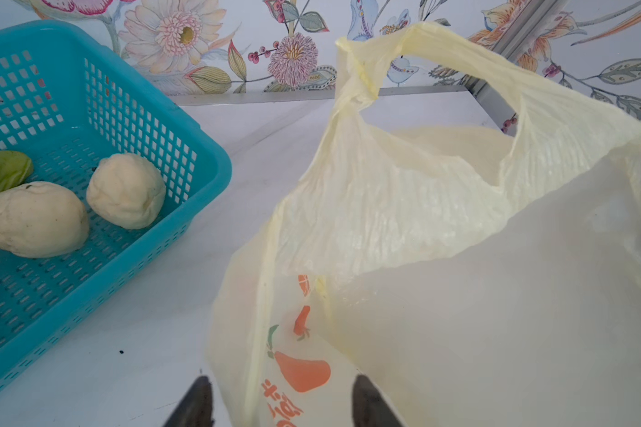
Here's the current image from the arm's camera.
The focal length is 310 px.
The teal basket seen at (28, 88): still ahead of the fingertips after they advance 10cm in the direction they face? Yes.
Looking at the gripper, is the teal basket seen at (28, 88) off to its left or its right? Left.
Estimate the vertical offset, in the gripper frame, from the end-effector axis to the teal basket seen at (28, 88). Up by 5.9cm.
